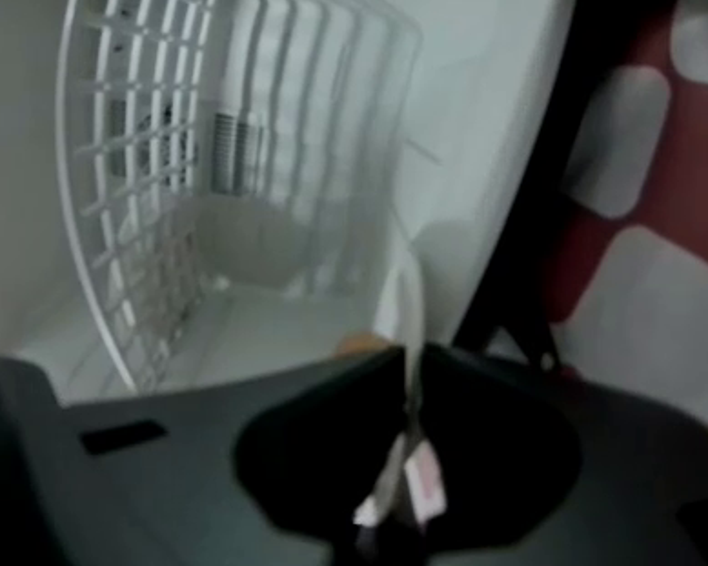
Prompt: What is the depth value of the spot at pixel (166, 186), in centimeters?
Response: 21.3

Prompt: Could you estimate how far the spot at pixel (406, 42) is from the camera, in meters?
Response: 0.198

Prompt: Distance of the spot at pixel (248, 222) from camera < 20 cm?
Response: Nope.

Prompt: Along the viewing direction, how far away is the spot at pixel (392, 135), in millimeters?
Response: 258

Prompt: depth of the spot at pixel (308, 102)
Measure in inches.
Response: 9.5

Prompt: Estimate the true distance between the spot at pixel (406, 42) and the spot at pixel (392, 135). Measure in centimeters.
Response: 9.8

